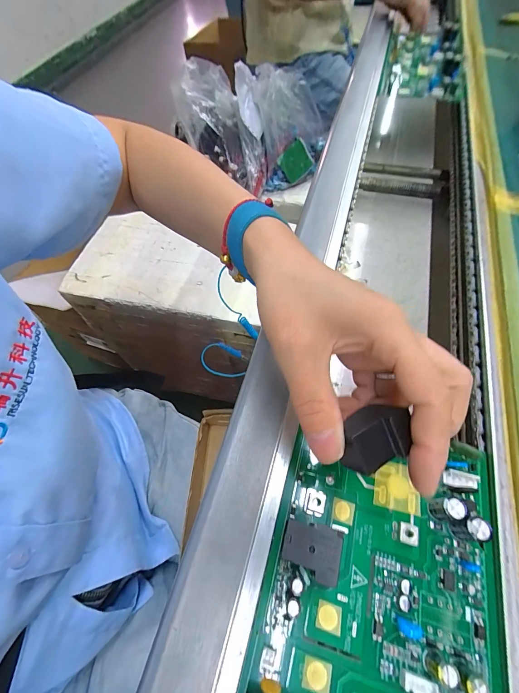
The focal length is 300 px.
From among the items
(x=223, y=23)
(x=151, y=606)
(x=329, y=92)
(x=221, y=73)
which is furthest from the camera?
(x=223, y=23)

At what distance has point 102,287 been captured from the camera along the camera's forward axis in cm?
61.8

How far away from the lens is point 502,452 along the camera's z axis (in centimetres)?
19.7

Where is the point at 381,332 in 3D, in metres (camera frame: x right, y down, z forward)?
(0.054, -0.006, 0.134)

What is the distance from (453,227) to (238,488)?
0.373m

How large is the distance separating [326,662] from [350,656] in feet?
0.042

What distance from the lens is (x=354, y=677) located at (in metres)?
0.154

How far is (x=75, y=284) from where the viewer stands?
624 mm

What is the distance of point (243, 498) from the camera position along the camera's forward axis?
0.188 m

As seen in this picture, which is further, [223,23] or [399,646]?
[223,23]

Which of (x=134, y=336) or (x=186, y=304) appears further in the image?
(x=134, y=336)

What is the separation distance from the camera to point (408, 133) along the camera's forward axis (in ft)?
1.892

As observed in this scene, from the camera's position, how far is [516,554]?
0.556 feet

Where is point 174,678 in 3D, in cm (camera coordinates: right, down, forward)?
(-4.2, 16.3, 14.9)

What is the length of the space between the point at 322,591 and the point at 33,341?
0.729 ft

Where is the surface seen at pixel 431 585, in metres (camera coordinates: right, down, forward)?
(0.097, 0.135, 0.171)

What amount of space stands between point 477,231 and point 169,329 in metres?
0.538

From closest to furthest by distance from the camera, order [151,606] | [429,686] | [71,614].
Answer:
[429,686], [71,614], [151,606]

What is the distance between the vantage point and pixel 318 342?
14.0cm

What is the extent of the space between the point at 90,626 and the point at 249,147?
833 millimetres

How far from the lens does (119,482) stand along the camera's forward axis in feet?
1.027

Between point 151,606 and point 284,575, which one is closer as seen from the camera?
point 284,575

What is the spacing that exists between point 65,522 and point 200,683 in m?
0.123
